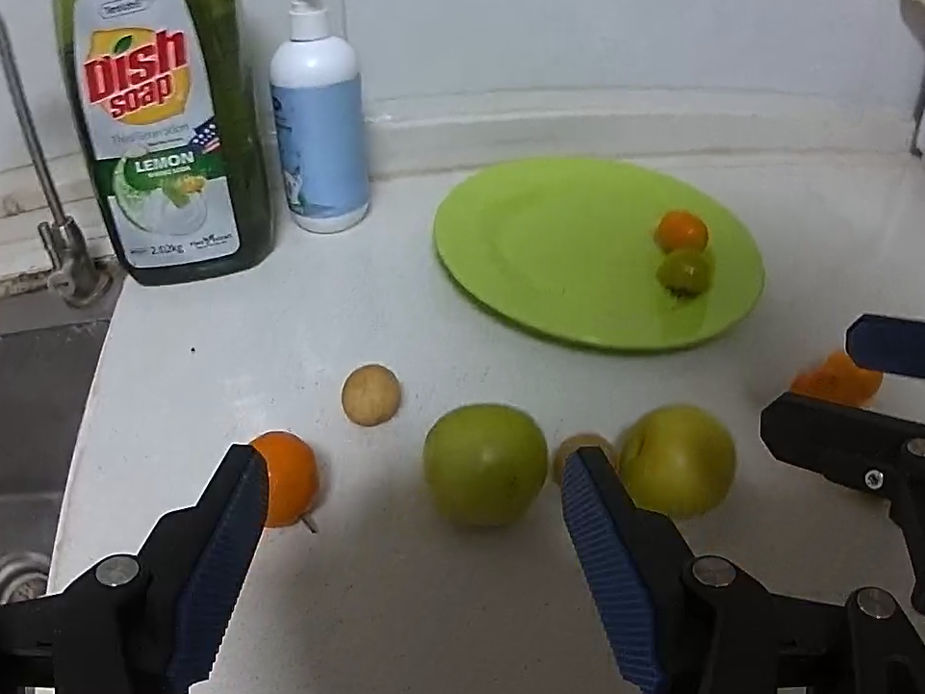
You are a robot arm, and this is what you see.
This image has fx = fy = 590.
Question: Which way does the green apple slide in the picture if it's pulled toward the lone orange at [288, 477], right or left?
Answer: left

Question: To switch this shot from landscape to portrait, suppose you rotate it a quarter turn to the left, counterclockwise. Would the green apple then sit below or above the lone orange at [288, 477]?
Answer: above

